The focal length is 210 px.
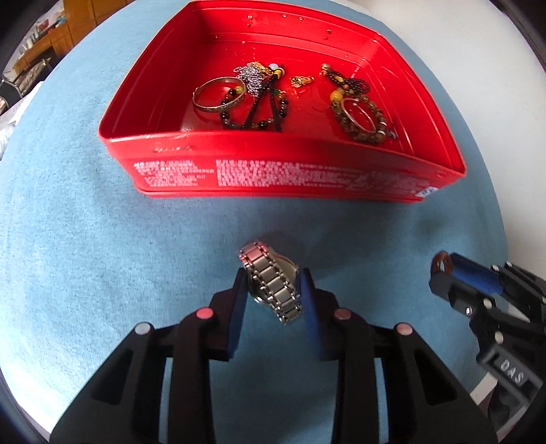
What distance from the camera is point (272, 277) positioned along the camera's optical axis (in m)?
0.113

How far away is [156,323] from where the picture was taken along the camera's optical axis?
0.344 feet

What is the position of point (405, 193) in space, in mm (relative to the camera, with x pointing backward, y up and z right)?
(-142, 26, 104)

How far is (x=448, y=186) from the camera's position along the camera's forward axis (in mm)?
196

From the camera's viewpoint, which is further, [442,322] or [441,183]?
[442,322]

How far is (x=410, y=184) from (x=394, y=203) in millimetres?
42

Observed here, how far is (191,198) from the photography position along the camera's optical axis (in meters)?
0.130

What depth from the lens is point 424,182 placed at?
0.401 ft

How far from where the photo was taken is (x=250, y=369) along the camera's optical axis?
0.358ft

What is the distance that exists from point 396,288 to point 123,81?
235mm

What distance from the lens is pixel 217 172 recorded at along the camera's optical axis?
0.103 m

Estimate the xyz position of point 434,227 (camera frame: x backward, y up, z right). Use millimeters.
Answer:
(-170, -3, 166)

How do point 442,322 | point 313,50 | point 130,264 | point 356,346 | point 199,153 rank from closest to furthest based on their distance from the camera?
point 356,346 < point 199,153 < point 130,264 < point 442,322 < point 313,50

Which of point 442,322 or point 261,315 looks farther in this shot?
point 442,322

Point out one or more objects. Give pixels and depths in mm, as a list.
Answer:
- steel-link wristwatch (273,285): 112 mm

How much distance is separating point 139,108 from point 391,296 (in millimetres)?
226

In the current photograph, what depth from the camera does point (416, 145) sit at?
0.168 metres

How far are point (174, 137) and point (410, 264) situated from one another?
0.622 feet
